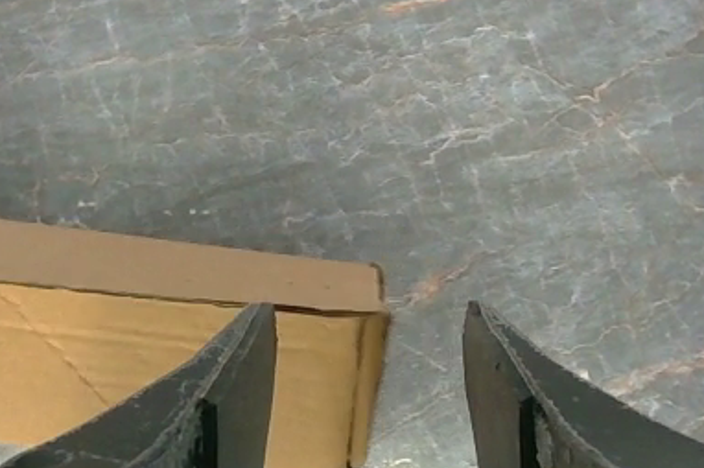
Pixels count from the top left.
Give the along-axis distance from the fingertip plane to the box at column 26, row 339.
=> 0.7 cm
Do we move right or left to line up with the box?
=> left
